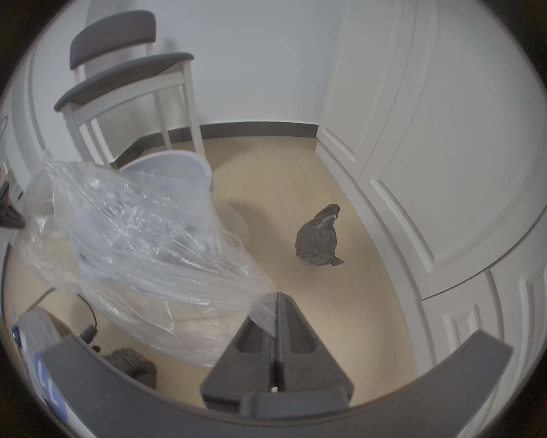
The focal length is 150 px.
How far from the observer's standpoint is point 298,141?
84.0 cm

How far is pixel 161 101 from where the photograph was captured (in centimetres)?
54.6

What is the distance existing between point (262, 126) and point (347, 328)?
0.995m

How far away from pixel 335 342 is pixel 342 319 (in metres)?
0.056

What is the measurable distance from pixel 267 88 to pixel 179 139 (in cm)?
59.6

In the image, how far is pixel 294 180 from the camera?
58.0 cm

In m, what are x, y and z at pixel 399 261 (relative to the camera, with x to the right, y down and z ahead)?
(0.335, 0.112, 0.306)

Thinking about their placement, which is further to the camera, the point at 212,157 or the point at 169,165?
the point at 212,157

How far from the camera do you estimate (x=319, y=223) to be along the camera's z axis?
26.0 centimetres

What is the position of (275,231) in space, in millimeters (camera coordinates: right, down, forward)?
(7, 33, 420)

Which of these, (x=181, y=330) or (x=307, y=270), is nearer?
(x=181, y=330)

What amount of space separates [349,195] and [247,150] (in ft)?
1.756

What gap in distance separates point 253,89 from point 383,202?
811 mm

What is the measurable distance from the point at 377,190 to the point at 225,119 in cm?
84.1

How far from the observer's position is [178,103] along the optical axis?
58.8cm

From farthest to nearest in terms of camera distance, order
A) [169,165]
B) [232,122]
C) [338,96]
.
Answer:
[232,122]
[338,96]
[169,165]

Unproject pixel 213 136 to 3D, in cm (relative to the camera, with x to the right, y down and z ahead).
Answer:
(-36.2, -50.1, 78.8)

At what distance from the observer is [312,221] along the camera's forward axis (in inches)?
11.23

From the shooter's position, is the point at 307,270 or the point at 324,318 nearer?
the point at 324,318

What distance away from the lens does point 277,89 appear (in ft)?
2.097

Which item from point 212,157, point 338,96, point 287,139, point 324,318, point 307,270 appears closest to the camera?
point 324,318

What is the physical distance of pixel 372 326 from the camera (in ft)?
0.875

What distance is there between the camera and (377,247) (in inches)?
15.61
